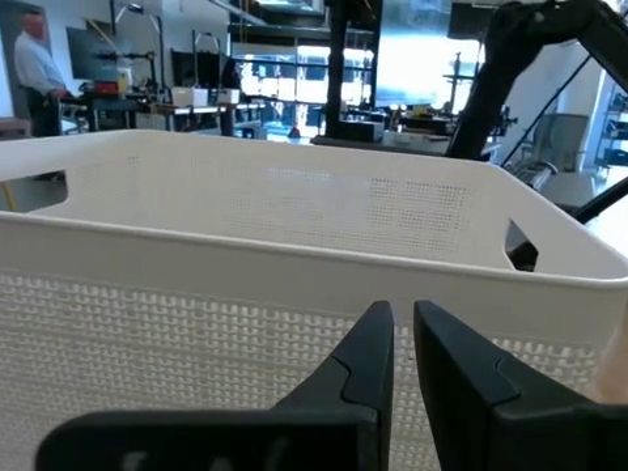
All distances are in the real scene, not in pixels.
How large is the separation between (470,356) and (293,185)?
36.5cm

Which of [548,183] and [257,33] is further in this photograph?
[257,33]

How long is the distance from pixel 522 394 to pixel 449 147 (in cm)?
64.3

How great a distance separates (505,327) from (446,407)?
3.08 inches

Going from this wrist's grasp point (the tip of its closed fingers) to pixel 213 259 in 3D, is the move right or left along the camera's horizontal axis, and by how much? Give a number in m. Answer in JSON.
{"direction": "left", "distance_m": 0.057}

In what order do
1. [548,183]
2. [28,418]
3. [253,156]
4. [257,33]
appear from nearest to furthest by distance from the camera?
[28,418]
[253,156]
[548,183]
[257,33]

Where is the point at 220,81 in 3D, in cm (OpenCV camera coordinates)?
(-104.5, -174.3, 494.7)

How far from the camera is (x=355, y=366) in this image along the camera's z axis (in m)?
0.070

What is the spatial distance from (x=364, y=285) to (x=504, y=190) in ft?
0.744

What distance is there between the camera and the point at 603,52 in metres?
0.451

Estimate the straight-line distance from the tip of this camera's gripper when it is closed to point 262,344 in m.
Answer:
0.075

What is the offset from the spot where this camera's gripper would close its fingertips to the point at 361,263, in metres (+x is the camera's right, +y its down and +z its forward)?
(-0.005, -0.010, 0.036)

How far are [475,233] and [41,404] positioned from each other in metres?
0.326

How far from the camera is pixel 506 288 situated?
0.446 ft

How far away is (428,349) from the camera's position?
3.41 inches

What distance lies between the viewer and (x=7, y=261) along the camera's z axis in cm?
17.1

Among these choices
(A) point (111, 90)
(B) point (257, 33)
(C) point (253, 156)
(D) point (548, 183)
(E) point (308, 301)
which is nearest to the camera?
(E) point (308, 301)

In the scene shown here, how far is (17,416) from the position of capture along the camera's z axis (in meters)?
0.201

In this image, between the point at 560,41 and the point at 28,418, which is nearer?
the point at 28,418

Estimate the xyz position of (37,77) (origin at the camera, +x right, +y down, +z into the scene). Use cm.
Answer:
(-237.5, -136.3, 392.0)

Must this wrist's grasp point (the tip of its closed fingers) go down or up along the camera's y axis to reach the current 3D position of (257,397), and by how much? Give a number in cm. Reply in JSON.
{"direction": "down", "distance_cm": 4.6}

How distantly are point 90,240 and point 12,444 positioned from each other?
0.396 feet

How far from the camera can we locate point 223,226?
444 mm

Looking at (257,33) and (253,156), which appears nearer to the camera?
(253,156)

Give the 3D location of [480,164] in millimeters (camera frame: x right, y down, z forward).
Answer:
(154, -66, 377)

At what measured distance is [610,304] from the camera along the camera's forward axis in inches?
5.11

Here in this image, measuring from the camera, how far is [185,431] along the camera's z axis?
1.44 inches
